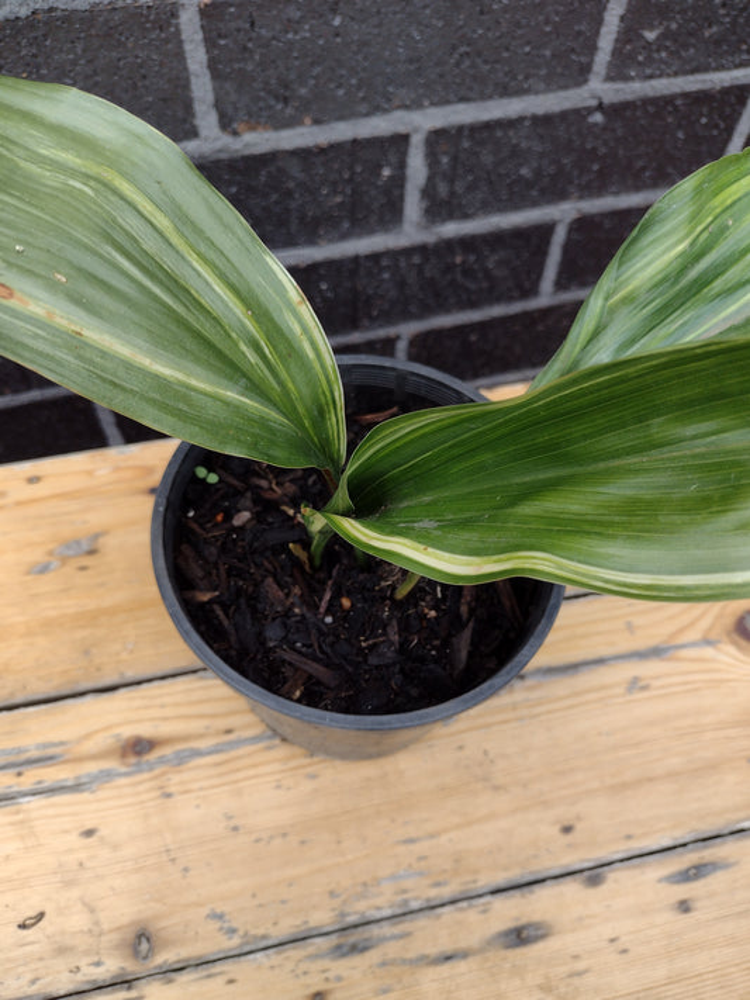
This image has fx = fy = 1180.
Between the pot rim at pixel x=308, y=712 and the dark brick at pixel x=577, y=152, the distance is 451 millimeters.
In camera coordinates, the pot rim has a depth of 543 millimeters.
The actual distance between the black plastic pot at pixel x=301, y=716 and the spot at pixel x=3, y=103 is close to 291 millimeters.
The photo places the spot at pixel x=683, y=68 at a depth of 760 millimeters.
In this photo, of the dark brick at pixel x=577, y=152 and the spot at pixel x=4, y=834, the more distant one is the dark brick at pixel x=577, y=152.
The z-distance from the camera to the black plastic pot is 542 millimeters.
